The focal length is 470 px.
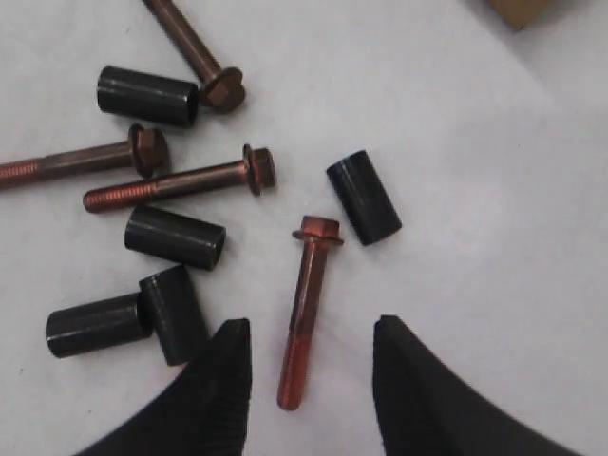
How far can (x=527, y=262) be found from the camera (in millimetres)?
197

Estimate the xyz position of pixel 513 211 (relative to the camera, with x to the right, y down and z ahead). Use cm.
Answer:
(8.6, 0.1, 19.7)

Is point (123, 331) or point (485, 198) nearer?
point (123, 331)

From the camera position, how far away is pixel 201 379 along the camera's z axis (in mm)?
87

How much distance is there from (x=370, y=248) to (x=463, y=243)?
0.127 feet

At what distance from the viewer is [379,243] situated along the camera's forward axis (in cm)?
19.5

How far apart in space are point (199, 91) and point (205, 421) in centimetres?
13.0

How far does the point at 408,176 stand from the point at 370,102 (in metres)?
0.035

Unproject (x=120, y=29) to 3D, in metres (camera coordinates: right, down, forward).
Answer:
(-0.076, -0.073, 0.192)

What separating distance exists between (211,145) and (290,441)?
0.124 meters

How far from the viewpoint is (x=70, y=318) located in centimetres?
17.2

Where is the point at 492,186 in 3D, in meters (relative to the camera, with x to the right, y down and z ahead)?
(0.078, -0.009, 0.197)

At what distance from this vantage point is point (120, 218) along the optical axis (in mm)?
190

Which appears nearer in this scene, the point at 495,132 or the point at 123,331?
the point at 123,331

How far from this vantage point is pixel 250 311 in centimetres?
19.1

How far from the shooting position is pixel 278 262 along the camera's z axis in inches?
7.58

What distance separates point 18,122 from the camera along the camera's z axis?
18.9 centimetres

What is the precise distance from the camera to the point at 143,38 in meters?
0.192

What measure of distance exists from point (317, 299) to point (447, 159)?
0.080 m

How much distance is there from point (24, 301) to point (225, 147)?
100 millimetres
